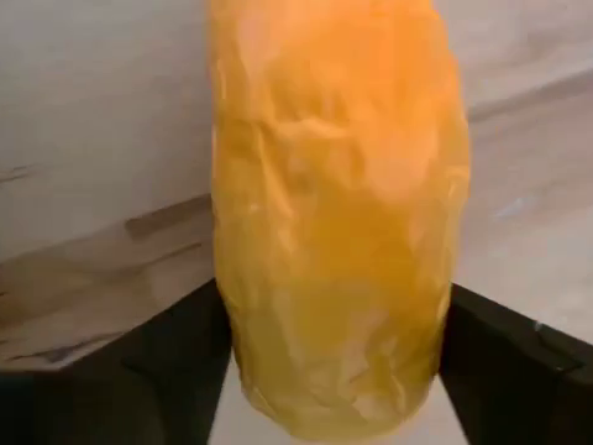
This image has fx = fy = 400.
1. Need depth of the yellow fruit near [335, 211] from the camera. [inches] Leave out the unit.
2.6
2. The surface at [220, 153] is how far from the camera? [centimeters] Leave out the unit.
6.9
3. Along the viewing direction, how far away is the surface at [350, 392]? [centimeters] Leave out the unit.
7.5
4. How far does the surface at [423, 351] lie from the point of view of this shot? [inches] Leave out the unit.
3.0
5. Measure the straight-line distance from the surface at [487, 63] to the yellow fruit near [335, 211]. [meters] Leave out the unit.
0.092
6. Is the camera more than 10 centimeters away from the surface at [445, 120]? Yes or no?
No
